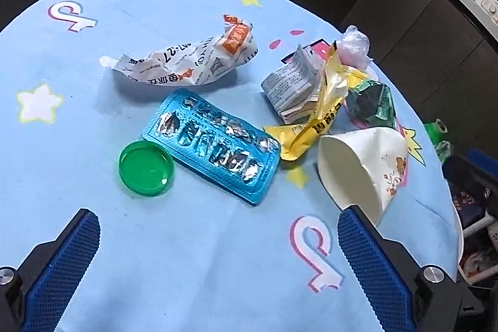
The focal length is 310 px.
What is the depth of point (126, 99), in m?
0.230
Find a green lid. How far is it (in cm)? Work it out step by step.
Location: (146, 167)
Opposite edges: (118, 158), (173, 178)
Apparent size = √((173 - 118)² + (178 - 158)²) = 59 px
Actual size ≈ 3.9 cm
Distance from the camera = focal length · actual size / apparent size = 310 · 3.9 / 59 = 20.5 cm
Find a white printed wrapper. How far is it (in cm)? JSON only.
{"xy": [187, 61], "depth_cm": 25.1}
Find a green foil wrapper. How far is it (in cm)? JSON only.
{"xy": [372, 104], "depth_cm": 28.4}
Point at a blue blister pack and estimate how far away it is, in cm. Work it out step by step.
Location: (212, 152)
Opposite edges: (158, 109), (273, 177)
Apparent size = √((273 - 158)² + (177 - 109)²) = 134 px
Actual size ≈ 9.9 cm
Distance from the camera = focal length · actual size / apparent size = 310 · 9.9 / 134 = 22.9 cm
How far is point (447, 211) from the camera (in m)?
0.306
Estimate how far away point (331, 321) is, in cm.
17.9
